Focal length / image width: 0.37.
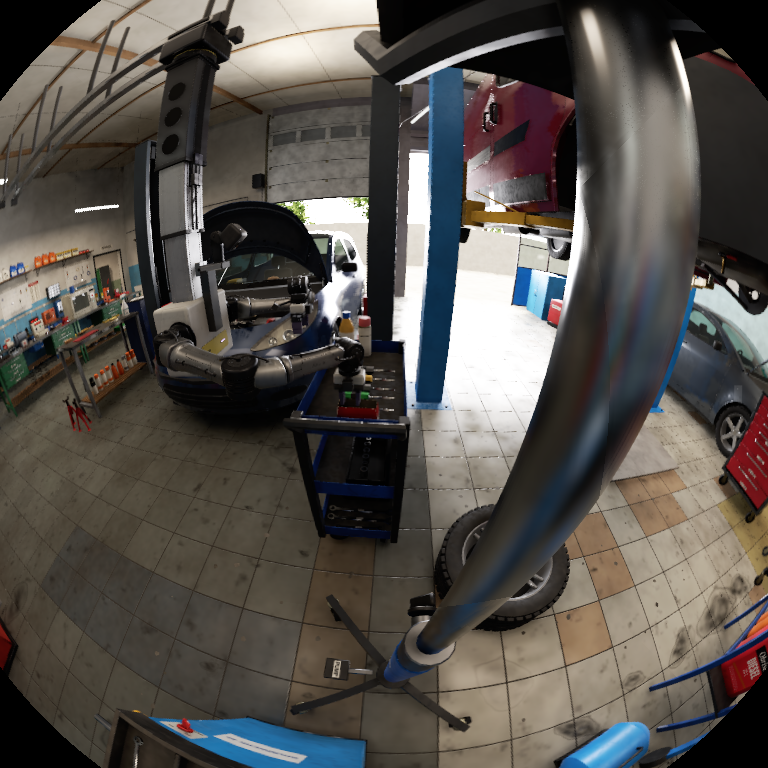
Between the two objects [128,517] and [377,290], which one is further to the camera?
[377,290]

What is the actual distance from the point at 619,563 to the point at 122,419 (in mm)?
4273

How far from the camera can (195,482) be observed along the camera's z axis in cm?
159.9

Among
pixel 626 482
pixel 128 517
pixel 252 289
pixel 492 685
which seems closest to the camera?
pixel 492 685

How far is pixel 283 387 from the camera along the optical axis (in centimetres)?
199.0

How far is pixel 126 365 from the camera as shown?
261.6cm

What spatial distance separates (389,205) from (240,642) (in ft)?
9.608

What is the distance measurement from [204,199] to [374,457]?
7.814m

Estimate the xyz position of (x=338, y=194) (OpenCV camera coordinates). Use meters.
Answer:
(-0.990, -4.122, 5.262)

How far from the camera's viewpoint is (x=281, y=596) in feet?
3.428

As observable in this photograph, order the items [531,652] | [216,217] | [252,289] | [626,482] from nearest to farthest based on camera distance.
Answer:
[531,652] < [626,482] < [216,217] < [252,289]

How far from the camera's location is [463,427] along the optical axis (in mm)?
2263

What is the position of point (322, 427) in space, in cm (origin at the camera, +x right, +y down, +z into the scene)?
(-17.1, 12.1, 77.9)

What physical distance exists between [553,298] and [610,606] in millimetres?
5779

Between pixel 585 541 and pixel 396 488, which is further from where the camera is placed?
pixel 585 541

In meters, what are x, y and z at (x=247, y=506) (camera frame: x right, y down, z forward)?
(-0.828, 0.743, 1.500)

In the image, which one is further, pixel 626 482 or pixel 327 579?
pixel 626 482

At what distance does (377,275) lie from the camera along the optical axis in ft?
7.533

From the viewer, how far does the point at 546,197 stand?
1050mm

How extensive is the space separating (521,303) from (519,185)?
575.5cm

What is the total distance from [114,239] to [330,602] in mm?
10300

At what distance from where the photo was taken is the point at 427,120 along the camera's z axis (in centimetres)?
414.1

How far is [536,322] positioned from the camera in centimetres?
525.5
